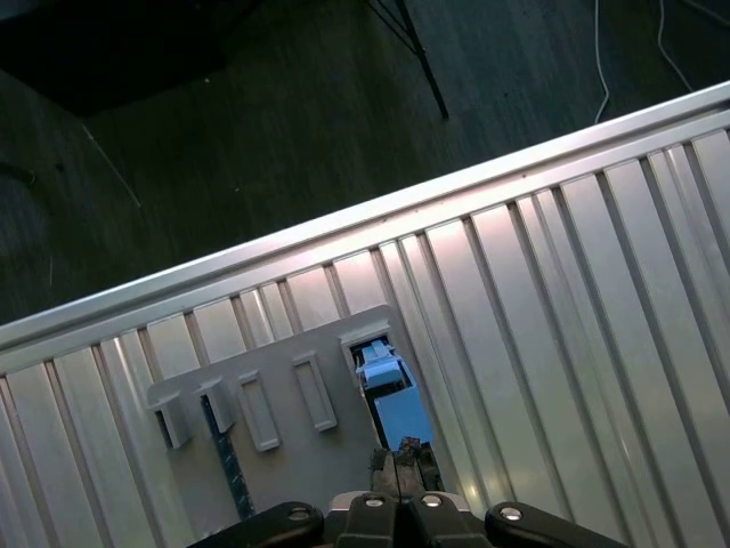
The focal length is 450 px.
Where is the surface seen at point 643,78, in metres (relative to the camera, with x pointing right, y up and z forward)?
(0.769, 0.553, 1.230)

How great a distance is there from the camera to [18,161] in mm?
1179

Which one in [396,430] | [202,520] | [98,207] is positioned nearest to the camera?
[396,430]

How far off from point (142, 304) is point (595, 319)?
37.0 cm

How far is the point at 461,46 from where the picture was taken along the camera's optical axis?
1.221 m

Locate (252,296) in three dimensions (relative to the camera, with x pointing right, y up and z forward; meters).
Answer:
(-0.090, -0.014, 0.362)

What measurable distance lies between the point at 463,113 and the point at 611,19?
0.504 metres

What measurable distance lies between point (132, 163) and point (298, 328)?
1.049 meters

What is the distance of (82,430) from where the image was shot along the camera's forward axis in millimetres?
355

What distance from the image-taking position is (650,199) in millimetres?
370

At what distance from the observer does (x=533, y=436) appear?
1.186 ft

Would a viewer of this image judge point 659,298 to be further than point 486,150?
No

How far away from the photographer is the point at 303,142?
3.908 feet

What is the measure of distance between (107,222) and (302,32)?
2.373 feet

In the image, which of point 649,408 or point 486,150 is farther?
point 486,150

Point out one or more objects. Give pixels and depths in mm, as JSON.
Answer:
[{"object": "blue toy truck", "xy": [388, 387], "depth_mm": 210}]

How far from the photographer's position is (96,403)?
14.00 inches

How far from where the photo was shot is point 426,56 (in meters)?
1.217
